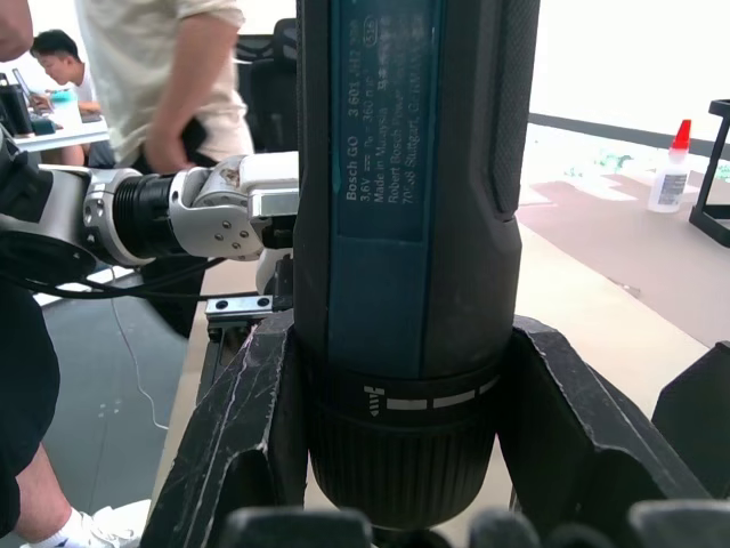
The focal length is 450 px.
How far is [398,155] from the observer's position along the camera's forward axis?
0.062m

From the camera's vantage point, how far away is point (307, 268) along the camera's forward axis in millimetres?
71

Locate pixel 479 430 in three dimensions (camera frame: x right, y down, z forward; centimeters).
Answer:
(2.0, 2.9, 7.8)

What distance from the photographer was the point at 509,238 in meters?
0.067

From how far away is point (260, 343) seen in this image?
2.82 inches

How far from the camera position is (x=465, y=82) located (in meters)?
0.059

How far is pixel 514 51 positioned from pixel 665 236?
0.540 metres

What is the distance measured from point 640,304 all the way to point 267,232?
32.5 cm

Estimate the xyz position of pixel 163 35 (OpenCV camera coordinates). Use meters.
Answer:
(-0.392, -0.454, 0.856)

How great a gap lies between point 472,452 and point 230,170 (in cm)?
23.6

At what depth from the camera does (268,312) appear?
206mm

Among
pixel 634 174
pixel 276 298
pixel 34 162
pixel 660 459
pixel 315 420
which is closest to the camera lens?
pixel 660 459

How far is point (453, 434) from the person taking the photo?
7.4 centimetres

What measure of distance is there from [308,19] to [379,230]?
0.032 meters

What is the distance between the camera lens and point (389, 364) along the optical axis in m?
0.068

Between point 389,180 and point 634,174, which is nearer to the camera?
point 389,180

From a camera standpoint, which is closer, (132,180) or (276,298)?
(276,298)
